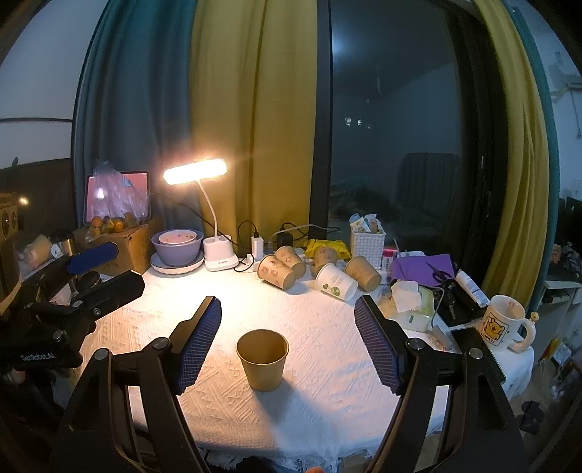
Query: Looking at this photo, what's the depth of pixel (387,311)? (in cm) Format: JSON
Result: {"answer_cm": 45.2}
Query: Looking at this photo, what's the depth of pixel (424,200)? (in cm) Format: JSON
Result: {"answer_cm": 86.4}
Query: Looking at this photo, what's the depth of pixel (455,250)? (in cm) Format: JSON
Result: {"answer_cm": 95.1}
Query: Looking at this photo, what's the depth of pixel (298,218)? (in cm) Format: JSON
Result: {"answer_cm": 71.4}
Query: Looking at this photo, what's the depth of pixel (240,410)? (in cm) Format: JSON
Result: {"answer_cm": 23.6}
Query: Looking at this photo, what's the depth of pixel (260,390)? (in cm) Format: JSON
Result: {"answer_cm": 27.2}
